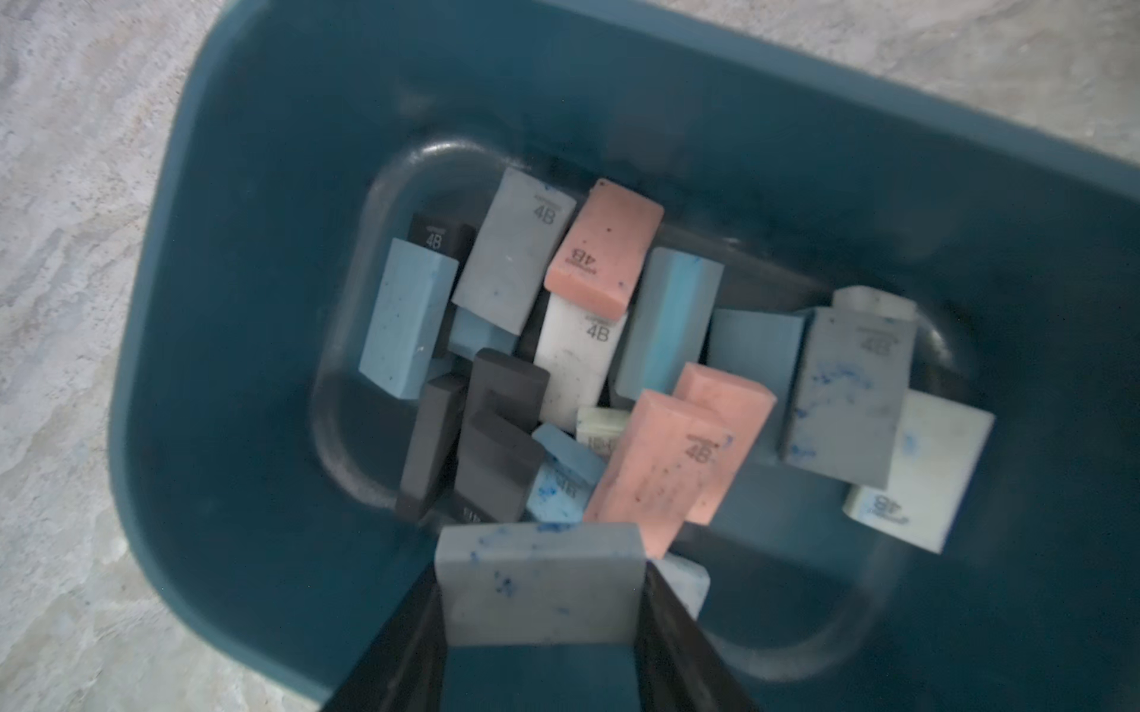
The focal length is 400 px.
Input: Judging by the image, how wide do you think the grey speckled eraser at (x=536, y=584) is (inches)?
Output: About 1.0in.
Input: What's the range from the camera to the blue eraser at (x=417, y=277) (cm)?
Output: 12.6cm.
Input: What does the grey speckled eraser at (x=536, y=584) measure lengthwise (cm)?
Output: It's 4.2cm long.
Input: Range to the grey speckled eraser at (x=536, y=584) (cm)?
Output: It's about 8.3cm away.
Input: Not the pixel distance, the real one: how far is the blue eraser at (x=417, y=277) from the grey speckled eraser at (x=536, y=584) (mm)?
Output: My estimate is 89mm.
